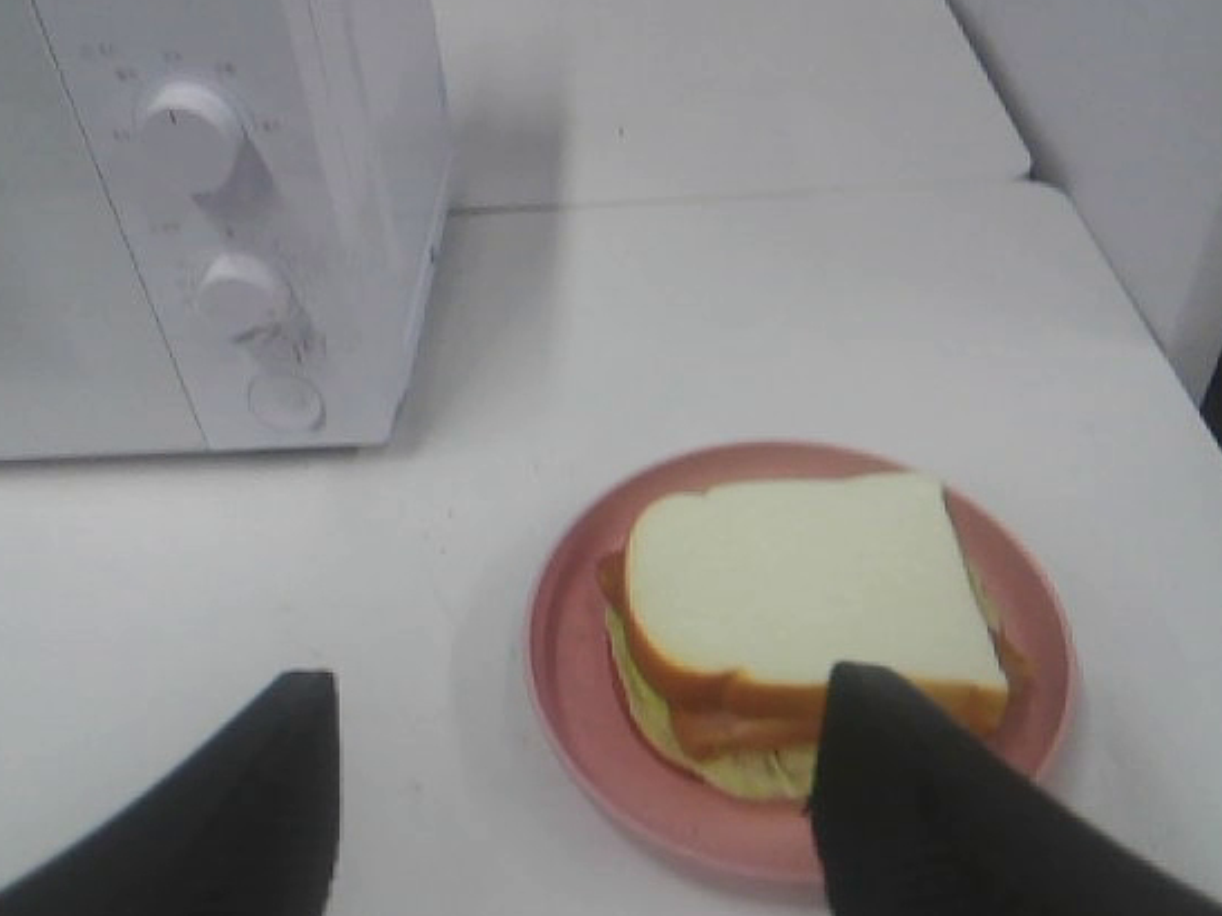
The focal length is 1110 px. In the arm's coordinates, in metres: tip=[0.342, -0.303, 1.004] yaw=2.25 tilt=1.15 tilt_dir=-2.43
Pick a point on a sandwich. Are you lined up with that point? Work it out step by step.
Sandwich: at (800, 579)
Where the gripper would land if lowered vertically: below the picture
Offset right in the picture ≈ 0.076 m
Offset up in the picture ≈ 0.204 m
Picture right, in the arm's axes = (cos(yaw), sin(yaw)) = (cos(2.25), sin(2.25)) = (-0.628, 0.778)
Picture up, in the arm's axes = (-sin(yaw), cos(yaw)) = (-0.778, -0.628)
Move = offset right × picture right + offset up × picture up = 0.076 × (-0.628, 0.778) + 0.204 × (-0.778, -0.628) = (-0.206, -0.069) m
Target = tip + move = (0.342, -0.303) + (-0.206, -0.069) = (0.136, -0.372) m
Length of the move = √((-0.206)² + (-0.069)²) = 0.217 m
Lined up (within 0.02 m)? 0.217 ≥ 0.02, so no
